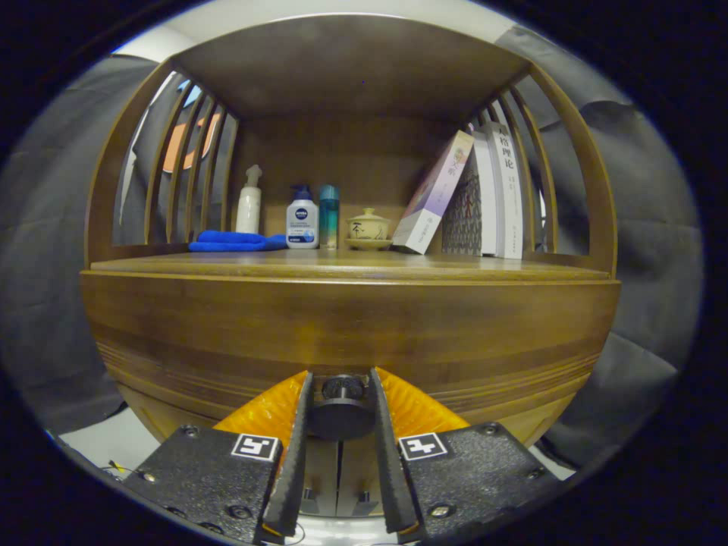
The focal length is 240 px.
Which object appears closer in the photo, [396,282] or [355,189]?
[396,282]

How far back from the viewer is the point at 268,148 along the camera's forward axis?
453mm

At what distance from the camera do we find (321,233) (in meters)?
0.47

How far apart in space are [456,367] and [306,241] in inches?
14.72

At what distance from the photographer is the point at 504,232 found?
0.32 m

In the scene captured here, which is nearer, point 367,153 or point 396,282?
point 396,282

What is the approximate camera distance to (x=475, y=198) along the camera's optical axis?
0.34 meters

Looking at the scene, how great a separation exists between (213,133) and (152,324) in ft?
1.47

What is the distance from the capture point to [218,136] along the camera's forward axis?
35.1 centimetres

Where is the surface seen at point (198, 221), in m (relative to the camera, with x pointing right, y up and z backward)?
(-0.299, 0.111, -0.361)

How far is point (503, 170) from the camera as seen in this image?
0.30 m

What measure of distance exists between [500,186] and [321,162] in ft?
1.18

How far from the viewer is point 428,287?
0.469ft

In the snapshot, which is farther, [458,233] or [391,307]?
[458,233]

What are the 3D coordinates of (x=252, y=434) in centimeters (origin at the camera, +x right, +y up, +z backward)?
(-4.2, -7.4, -6.8)

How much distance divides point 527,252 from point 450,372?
27.5 centimetres

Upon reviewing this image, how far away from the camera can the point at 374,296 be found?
14.2cm
